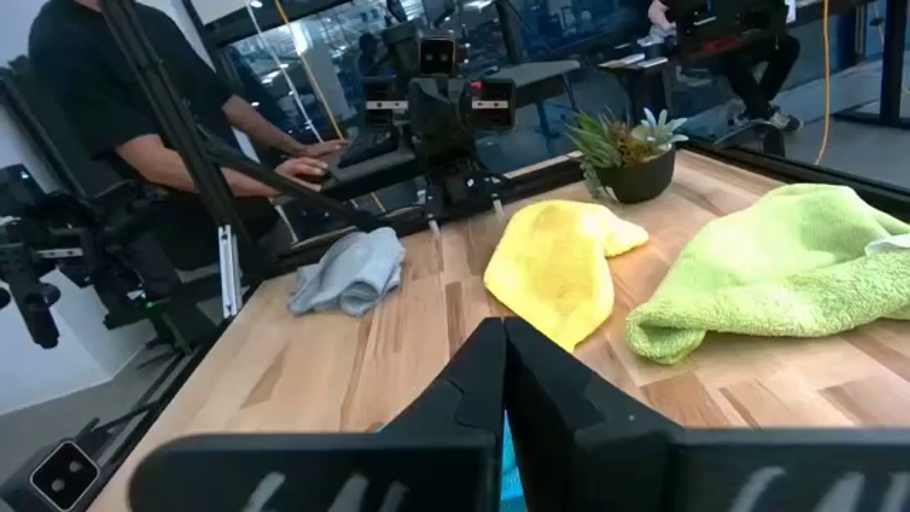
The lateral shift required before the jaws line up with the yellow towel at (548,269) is 7.2 centimeters right.
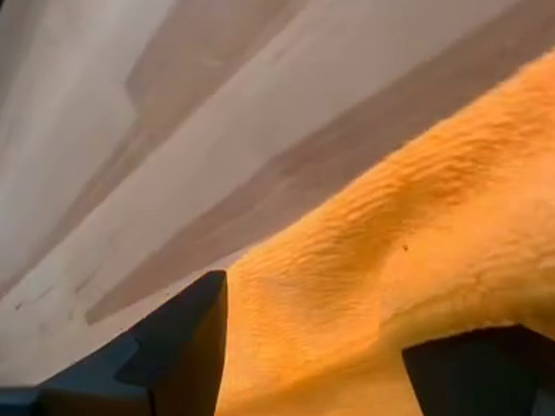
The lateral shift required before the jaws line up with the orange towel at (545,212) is 4.1 centimeters right.
